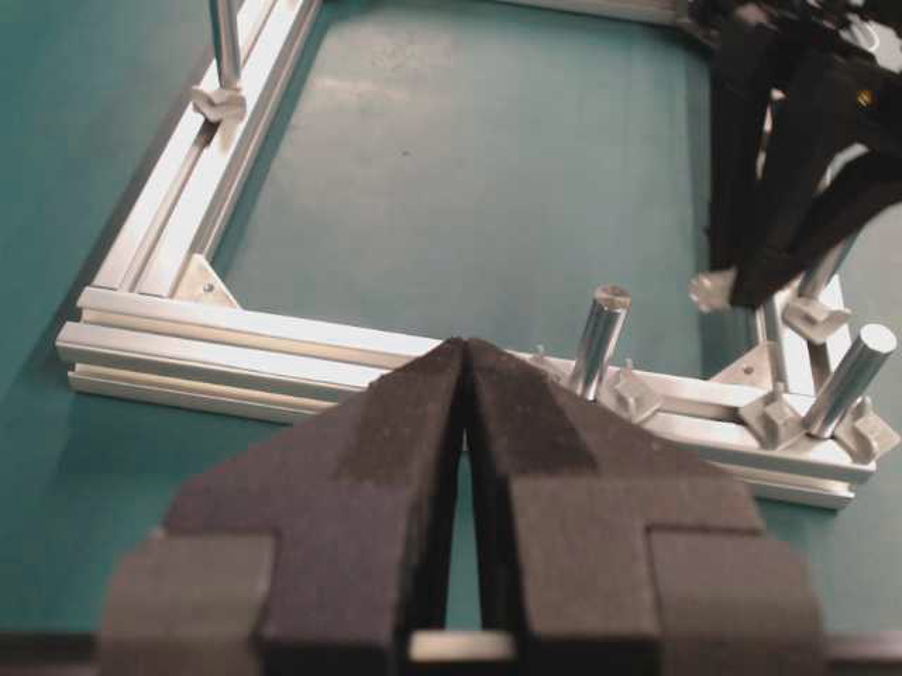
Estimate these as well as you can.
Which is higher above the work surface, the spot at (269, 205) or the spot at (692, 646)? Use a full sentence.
The one that's higher is the spot at (692, 646).
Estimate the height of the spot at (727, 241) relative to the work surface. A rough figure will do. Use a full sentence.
Measured up from the work surface, the spot at (727, 241) is at 9 centimeters.
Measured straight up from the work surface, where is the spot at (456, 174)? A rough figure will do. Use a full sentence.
The spot at (456, 174) is 0 centimeters above the work surface.
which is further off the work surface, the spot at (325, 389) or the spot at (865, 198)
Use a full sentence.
The one that's higher is the spot at (865, 198).
